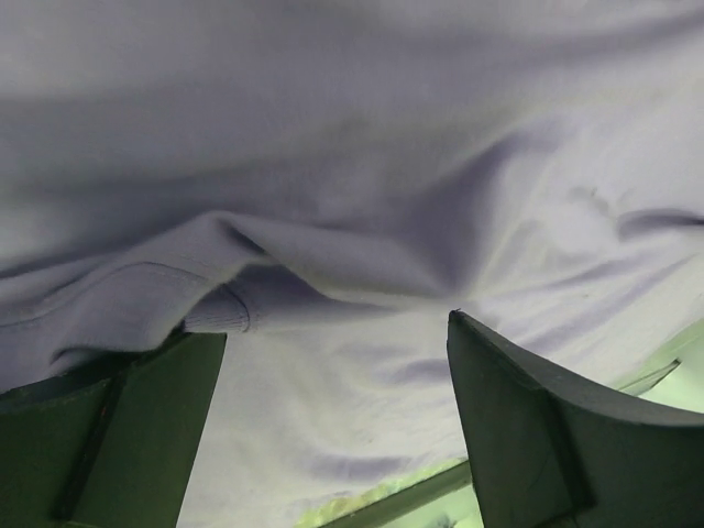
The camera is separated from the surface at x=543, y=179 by 17.7 centimetres.
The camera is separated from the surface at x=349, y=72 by 11.1 centimetres.
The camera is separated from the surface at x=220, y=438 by 19.9 centimetres.
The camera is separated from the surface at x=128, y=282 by 11.4 centimetres.
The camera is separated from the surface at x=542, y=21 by 12.5 centimetres.
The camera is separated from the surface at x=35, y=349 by 11.5 centimetres.
